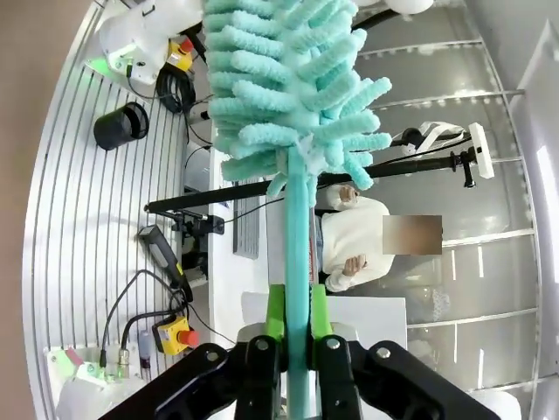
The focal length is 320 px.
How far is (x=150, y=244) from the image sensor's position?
2.296ft

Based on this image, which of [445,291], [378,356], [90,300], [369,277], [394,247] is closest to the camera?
[378,356]

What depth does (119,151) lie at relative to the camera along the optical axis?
2.159 feet

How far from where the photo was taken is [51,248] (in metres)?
0.470

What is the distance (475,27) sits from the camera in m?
2.241

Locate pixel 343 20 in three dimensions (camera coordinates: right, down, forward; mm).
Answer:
(27, -84, 118)

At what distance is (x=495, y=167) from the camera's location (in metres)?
2.078

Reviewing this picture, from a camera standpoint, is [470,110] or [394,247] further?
[470,110]

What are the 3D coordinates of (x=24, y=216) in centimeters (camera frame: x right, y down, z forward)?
(-33.5, 0.2, 31.8)

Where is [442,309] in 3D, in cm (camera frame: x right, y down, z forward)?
(123.4, 71.8, 213.1)

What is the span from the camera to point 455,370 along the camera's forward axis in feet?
6.608

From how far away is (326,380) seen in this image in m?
0.087

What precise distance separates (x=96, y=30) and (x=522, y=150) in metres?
2.800

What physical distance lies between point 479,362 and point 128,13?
2840 millimetres

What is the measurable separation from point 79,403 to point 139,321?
0.256m

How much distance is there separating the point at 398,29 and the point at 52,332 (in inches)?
129.60

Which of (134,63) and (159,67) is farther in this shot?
(159,67)

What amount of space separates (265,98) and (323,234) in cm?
172.6

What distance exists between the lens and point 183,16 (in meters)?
0.541

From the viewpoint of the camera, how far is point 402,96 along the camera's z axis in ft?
8.124

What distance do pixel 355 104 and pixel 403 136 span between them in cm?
124.5

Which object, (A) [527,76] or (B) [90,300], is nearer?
(B) [90,300]

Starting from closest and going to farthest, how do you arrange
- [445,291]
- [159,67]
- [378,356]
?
[378,356] → [159,67] → [445,291]
